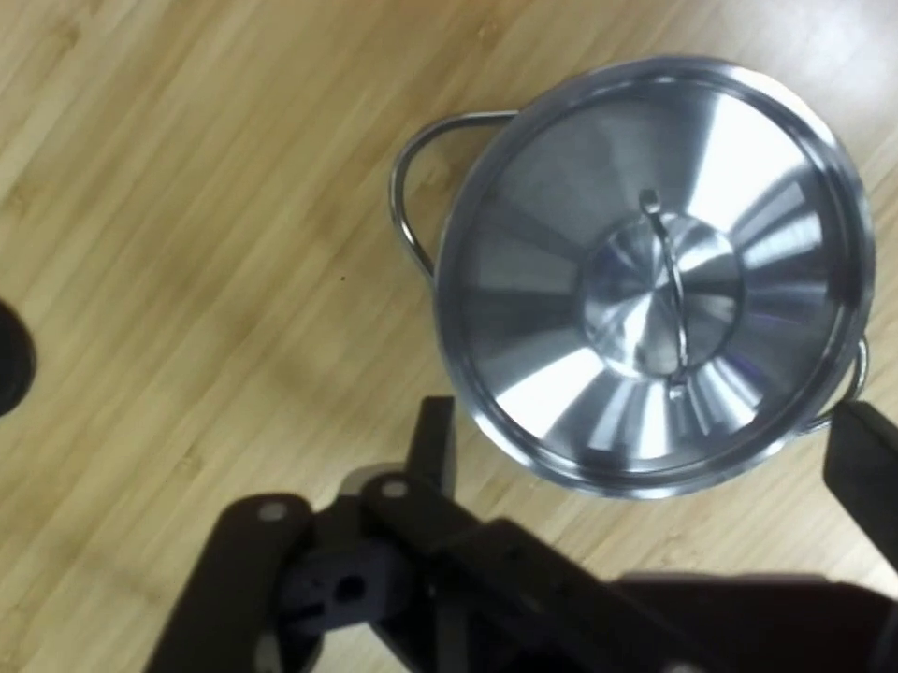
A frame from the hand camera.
(1) Let's figure out how wide the lid is. Tell me briefly.
Solution: The real width of the lid is roughly 114 mm.
(2) Where along the depth axis is the lid, counting from the camera? Tell me briefly.
Solution: The z-distance from the camera to the lid is 179 mm.
